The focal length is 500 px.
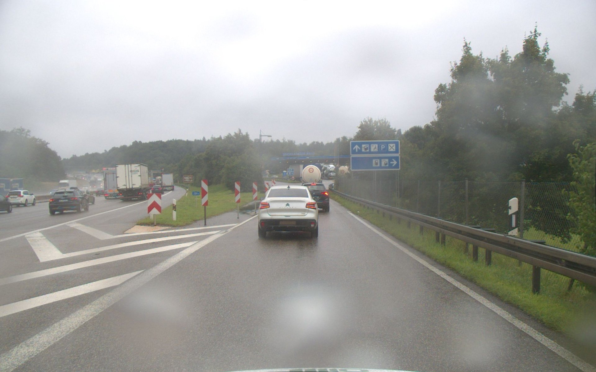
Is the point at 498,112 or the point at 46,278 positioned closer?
the point at 46,278

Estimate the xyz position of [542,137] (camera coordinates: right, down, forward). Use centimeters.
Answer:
(828, -151, 1729)

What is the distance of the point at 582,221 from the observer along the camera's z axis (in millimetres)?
5650

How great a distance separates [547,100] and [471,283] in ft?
43.3

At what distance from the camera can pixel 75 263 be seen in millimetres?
9930

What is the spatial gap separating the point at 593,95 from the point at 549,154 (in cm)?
251

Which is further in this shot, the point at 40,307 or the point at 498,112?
the point at 498,112

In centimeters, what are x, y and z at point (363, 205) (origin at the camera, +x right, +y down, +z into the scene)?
(391, 141, 3264)

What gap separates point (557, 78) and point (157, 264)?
17873 millimetres

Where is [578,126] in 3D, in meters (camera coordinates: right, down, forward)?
(9.42, -1.84, 17.11)

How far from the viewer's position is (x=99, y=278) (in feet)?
25.9

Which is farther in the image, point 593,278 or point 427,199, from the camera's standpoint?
point 427,199

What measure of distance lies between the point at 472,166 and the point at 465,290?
1288 cm

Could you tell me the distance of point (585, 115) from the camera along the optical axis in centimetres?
1801

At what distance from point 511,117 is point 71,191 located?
2447cm

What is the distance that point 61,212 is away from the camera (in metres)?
29.7

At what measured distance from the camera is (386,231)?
673 inches

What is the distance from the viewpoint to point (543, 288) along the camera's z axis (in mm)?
7375

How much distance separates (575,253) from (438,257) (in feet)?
13.6

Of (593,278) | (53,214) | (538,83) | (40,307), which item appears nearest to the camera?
(593,278)

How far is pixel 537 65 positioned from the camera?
60.3 feet

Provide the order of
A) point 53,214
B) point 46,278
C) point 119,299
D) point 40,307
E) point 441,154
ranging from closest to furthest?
point 40,307 < point 119,299 < point 46,278 < point 441,154 < point 53,214

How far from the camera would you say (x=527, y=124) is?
64.4 ft
